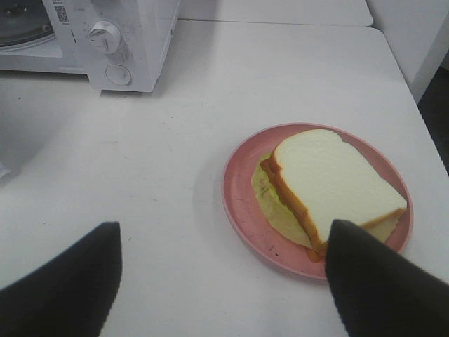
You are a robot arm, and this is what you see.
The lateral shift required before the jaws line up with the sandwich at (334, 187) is 4.8 inches to the right.
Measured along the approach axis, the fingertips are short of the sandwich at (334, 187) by 9.1 inches.
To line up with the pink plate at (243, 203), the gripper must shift right.
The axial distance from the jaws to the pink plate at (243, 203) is 10.3 inches.
